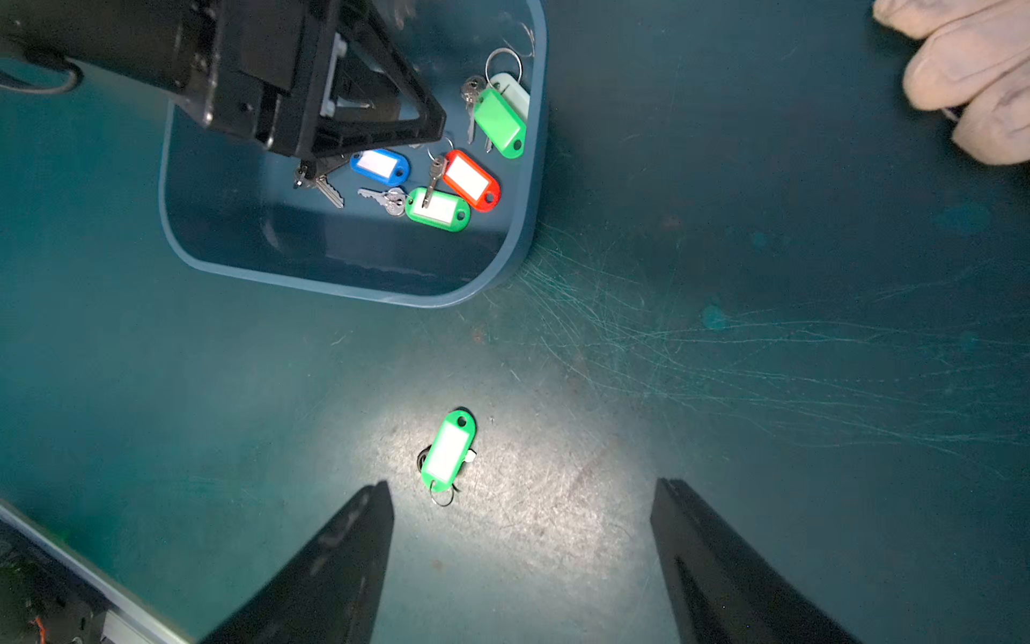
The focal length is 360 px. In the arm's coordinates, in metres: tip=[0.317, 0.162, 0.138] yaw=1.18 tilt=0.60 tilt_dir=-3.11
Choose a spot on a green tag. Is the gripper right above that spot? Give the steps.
Green tag: pixel (448, 452)
Spot straight below the gripper: (580, 417)
Gap right in the image ≈ -0.083 m
Gap up in the image ≈ -0.024 m
Image right, in the arm's axes = (cos(yaw), sin(yaw)) = (cos(1.18), sin(1.18)) = (0.381, 0.925)
Image up, in the arm's axes = (-sin(yaw), cos(yaw)) = (-0.925, 0.381)
Move = gap right × image right + gap up × image up = -0.083 × (0.381, 0.925) + (-0.024) × (-0.925, 0.381) = (-0.009, -0.086) m
Target = tip + move = (0.317, 0.162) + (-0.009, -0.086) = (0.308, 0.076) m
Distance to move = √((-0.009)² + (-0.086)²) = 0.086 m
Lined up (within 0.02 m)? 0.086 ≥ 0.02, so no
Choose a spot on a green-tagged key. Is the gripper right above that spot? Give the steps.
Green-tagged key: pixel (445, 213)
Spot straight below the gripper: (580, 417)
Gap right in the image ≈ -0.088 m
Gap up in the image ≈ 0.123 m
Image right, in the arm's axes = (cos(yaw), sin(yaw)) = (cos(1.18), sin(1.18)) = (0.381, 0.925)
Image up, in the arm's axes = (-sin(yaw), cos(yaw)) = (-0.925, 0.381)
Move = gap right × image right + gap up × image up = -0.088 × (0.381, 0.925) + 0.123 × (-0.925, 0.381) = (-0.147, -0.035) m
Target = tip + move = (0.317, 0.162) + (-0.147, -0.035) = (0.170, 0.127) m
Distance to move = √((-0.147)² + (-0.035)²) = 0.151 m
Lined up (within 0.02 m)? 0.151 ≥ 0.02, so no
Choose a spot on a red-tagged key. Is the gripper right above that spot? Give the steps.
Red-tagged key: pixel (466, 177)
Spot straight below the gripper: (580, 417)
Gap right in the image ≈ -0.073 m
Gap up in the image ≈ 0.143 m
Image right, in the arm's axes = (cos(yaw), sin(yaw)) = (cos(1.18), sin(1.18)) = (0.381, 0.925)
Image up, in the arm's axes = (-sin(yaw), cos(yaw)) = (-0.925, 0.381)
Move = gap right × image right + gap up × image up = -0.073 × (0.381, 0.925) + 0.143 × (-0.925, 0.381) = (-0.160, -0.013) m
Target = tip + move = (0.317, 0.162) + (-0.160, -0.013) = (0.157, 0.149) m
Distance to move = √((-0.160)² + (-0.013)²) = 0.161 m
Lined up (within 0.02 m)? 0.161 ≥ 0.02, so no
